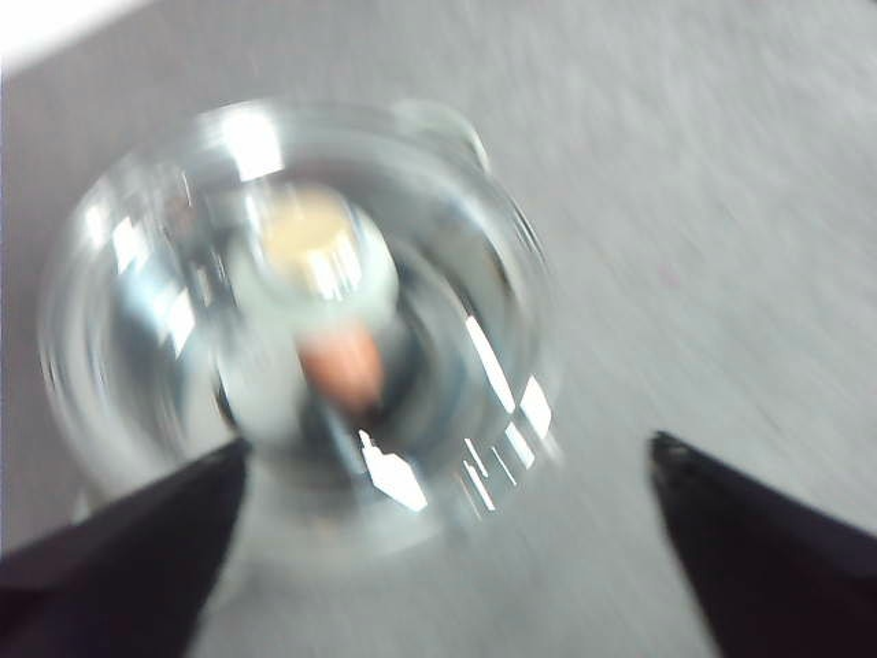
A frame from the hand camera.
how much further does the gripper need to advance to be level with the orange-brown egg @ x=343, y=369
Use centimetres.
It's 21.5 centimetres.
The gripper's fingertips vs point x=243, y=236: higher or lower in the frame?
The gripper's fingertips are lower in the frame.
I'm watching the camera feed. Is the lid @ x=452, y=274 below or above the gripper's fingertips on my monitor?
In the photo, the lid @ x=452, y=274 is above the gripper's fingertips.
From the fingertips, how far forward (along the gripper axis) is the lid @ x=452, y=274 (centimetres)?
Approx. 26.1 centimetres.
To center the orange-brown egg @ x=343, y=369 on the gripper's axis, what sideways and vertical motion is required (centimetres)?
In the gripper's frame, pointing the fingers straight at the orange-brown egg @ x=343, y=369 calls for a shift of 6.1 centimetres left and 7.6 centimetres down.
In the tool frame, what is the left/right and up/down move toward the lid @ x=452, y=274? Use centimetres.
Aligning the claw with the lid @ x=452, y=274 in the end effector's frame takes 0.3 centimetres right and 3.2 centimetres down.
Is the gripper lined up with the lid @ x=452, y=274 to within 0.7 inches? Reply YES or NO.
NO
